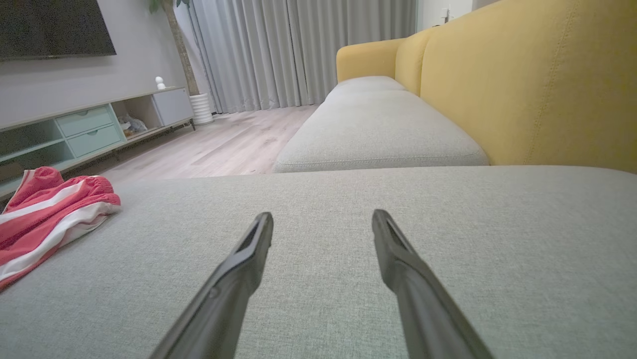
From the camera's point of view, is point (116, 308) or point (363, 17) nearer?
point (116, 308)

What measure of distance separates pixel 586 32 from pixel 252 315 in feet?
2.163

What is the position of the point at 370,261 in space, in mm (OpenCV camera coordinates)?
(49, 59, 237)

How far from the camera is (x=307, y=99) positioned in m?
3.578

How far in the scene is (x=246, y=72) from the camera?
3503 millimetres

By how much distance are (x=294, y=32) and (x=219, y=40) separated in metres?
1.071

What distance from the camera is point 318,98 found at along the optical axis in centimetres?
353.5

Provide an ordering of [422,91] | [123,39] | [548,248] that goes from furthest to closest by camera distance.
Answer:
1. [123,39]
2. [422,91]
3. [548,248]

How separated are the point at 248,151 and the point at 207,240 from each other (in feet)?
5.632

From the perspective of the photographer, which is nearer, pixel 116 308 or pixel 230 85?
pixel 116 308

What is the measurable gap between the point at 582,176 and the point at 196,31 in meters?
4.292

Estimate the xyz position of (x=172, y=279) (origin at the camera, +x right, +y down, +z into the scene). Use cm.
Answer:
(-14.9, 8.2, 24.9)

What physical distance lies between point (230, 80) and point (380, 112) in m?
3.417

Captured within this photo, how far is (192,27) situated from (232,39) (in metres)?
0.567

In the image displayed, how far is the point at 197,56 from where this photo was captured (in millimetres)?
3442

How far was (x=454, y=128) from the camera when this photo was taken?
697 mm

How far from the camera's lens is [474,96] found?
2.300ft

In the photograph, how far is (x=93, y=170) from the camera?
1985mm

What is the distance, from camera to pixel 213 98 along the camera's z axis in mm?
3746

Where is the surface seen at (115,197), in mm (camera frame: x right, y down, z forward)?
(-340, -4, 403)

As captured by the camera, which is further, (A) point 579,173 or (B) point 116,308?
(A) point 579,173

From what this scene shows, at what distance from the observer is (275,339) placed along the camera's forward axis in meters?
0.188

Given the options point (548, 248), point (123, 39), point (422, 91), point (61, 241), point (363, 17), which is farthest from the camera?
point (363, 17)
